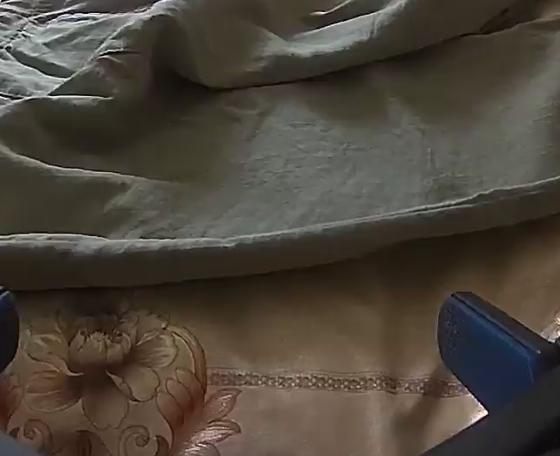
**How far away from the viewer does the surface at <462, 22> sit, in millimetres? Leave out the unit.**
382

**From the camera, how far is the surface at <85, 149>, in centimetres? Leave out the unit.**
31.0

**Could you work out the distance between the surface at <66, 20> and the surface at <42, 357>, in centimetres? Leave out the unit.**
29.9

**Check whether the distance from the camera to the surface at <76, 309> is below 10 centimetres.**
no

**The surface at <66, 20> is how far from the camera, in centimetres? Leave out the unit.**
44.6

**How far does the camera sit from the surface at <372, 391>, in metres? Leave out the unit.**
0.228

